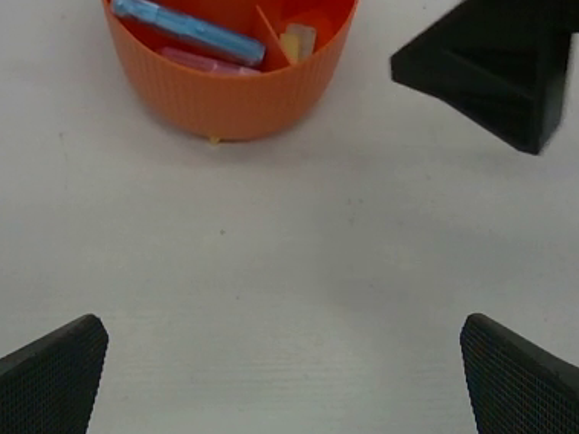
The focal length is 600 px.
Between point 506,118 and point 162,194, the one that comes first in depth is point 506,118.
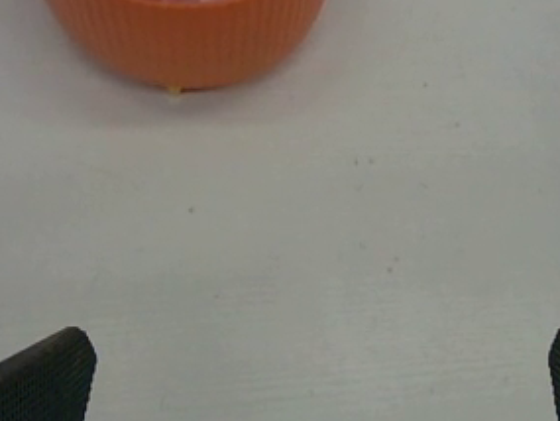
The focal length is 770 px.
Between point 93,412 and point 30,6, the one that comes first in depth is point 93,412.
